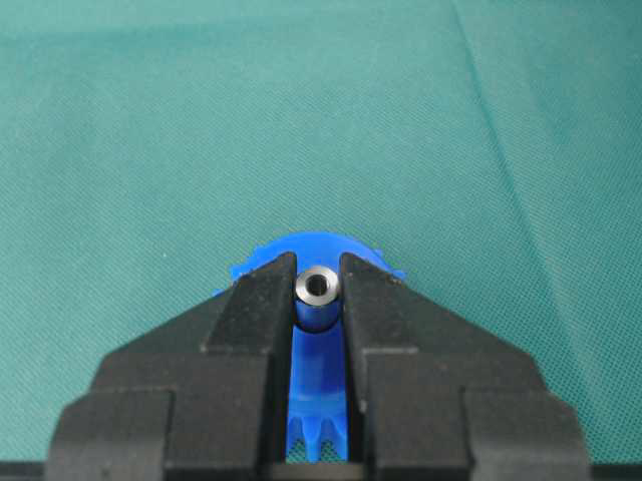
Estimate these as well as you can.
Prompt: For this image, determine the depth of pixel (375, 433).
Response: Pixel (375, 433) lies at roughly 8.3 cm from the camera.

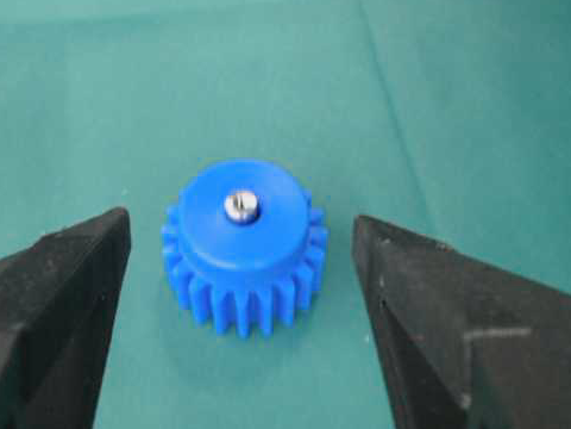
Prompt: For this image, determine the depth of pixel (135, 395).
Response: Pixel (135, 395) lies at roughly 29.3 cm from the camera.

